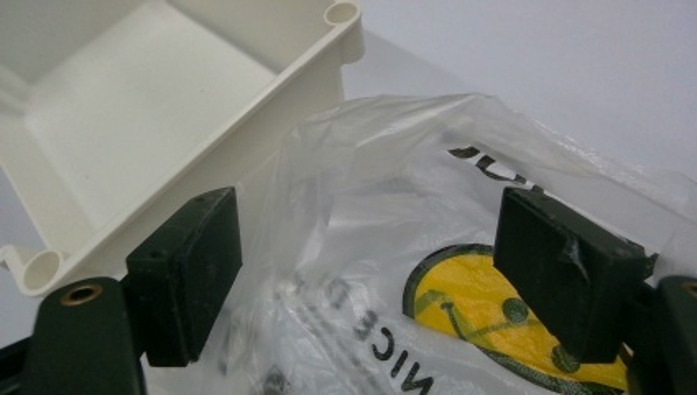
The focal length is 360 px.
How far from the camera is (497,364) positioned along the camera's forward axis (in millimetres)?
167

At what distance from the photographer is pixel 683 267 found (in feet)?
0.462

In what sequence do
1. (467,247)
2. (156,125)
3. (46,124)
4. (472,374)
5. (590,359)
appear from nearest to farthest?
(590,359) < (472,374) < (467,247) < (156,125) < (46,124)

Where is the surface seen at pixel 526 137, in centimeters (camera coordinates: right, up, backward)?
(7.4, 2.5, -14.7)

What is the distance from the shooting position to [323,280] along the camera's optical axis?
0.646ft

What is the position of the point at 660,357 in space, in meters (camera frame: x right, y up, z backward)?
(0.055, -0.028, -0.063)

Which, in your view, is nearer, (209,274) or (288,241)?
(209,274)

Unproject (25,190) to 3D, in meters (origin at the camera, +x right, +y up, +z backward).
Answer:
(-0.217, 0.005, -0.239)

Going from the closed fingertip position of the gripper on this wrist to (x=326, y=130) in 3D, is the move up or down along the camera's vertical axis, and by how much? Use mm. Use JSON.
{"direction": "up", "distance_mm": 33}

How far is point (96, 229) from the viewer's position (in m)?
0.241

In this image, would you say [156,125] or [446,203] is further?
[156,125]

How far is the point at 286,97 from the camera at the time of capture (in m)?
0.171

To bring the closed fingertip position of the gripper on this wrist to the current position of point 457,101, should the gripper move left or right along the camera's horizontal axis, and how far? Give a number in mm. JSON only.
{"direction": "right", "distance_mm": 33}

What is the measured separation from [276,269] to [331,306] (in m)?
0.036

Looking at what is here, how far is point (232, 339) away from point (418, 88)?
195 millimetres

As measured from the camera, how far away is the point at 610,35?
9.22 inches

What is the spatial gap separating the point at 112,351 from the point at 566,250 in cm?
8.6

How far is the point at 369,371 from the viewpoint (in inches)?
6.92

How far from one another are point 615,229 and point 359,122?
0.131 metres

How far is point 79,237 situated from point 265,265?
13.2 cm

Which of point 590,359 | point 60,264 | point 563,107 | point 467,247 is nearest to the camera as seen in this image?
point 590,359

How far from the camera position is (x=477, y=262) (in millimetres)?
189

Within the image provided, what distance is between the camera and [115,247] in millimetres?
148

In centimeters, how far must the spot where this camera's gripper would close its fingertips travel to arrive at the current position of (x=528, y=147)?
8.1

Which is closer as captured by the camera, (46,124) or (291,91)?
(291,91)

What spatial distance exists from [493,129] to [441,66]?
0.121m

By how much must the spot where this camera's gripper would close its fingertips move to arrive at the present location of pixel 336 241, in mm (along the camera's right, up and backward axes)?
(-15, -17, -77)
